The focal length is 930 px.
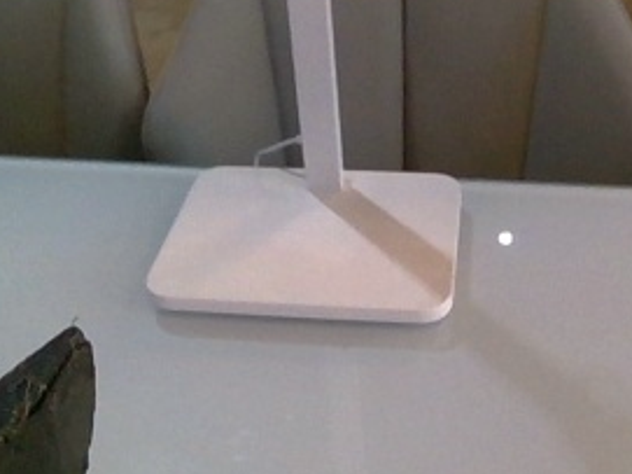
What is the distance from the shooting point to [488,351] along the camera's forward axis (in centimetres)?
63.7

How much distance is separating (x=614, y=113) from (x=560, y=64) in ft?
0.262

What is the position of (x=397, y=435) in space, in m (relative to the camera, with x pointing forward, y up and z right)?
(0.586, -0.122, 0.052)

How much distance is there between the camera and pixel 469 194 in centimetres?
78.1

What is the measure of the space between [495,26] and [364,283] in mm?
388

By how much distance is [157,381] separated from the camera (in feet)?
2.100

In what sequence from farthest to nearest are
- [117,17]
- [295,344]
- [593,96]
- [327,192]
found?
[117,17] → [593,96] → [327,192] → [295,344]

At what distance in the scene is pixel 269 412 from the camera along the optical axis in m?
0.611

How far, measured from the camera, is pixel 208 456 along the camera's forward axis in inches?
23.06

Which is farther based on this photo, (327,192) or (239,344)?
(327,192)

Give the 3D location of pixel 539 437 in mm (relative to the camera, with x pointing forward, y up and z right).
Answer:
(573, -123, 138)

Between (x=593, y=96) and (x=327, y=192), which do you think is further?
(x=593, y=96)

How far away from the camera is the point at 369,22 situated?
0.965 meters

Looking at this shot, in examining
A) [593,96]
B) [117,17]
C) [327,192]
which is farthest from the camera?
[117,17]

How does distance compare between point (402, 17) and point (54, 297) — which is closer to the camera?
point (54, 297)

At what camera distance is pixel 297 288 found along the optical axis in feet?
2.209

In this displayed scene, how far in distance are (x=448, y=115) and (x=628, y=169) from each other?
8.19 inches

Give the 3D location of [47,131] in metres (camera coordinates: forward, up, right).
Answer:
(1.065, 0.119, -0.299)

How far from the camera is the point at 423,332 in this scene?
2.156 feet

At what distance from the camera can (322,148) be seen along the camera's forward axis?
2.404 feet

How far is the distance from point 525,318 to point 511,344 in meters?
0.029

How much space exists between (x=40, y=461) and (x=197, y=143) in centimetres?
81.7

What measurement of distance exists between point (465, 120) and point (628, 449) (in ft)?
1.610
